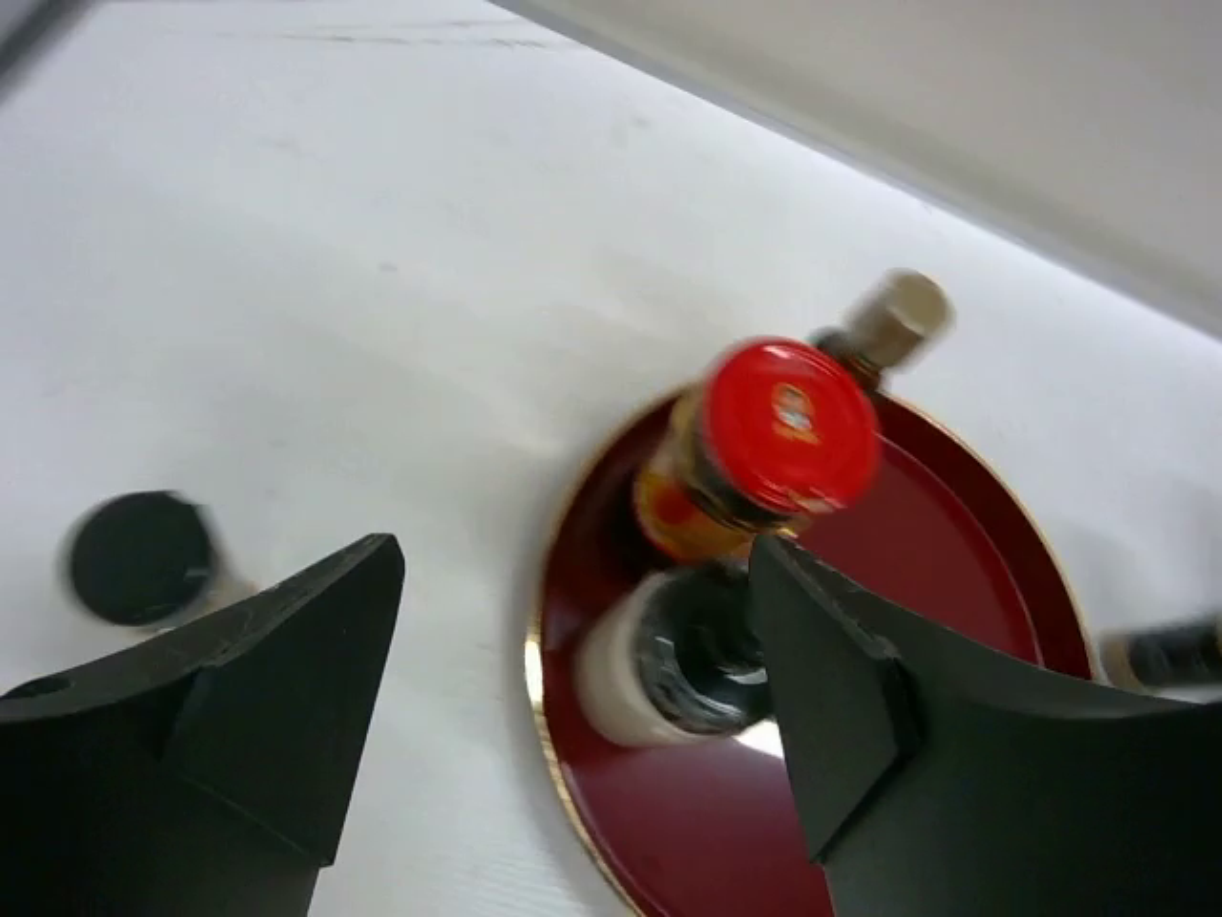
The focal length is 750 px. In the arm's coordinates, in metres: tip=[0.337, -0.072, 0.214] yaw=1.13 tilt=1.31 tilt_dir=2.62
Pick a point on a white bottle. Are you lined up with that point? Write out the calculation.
White bottle: pixel (629, 669)
Spot straight below the gripper: (452, 688)
Offset right in the image ≈ 0.050 m
Offset up in the image ≈ -0.003 m
Image right, in the arm's axes = (cos(yaw), sin(yaw)) = (cos(1.13), sin(1.13)) = (0.427, 0.904)
Image up, in the arm's axes = (-sin(yaw), cos(yaw)) = (-0.904, 0.427)
Move = offset right · image right + offset up · image up = 0.050 · (0.427, 0.904) + (-0.003) · (-0.904, 0.427) = (0.024, 0.044) m
Target = tip + move = (0.337, -0.072) + (0.024, 0.044) = (0.361, -0.028) m
Distance to move = √(0.024² + 0.044²) = 0.050 m
Lined up (within 0.02 m)? 0.050 ≥ 0.02, so no
